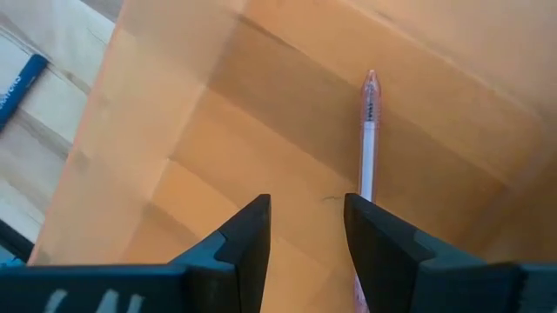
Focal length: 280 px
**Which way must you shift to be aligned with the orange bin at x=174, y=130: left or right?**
left

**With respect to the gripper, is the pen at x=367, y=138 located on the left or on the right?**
right

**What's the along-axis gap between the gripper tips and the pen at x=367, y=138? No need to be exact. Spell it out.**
five centimetres

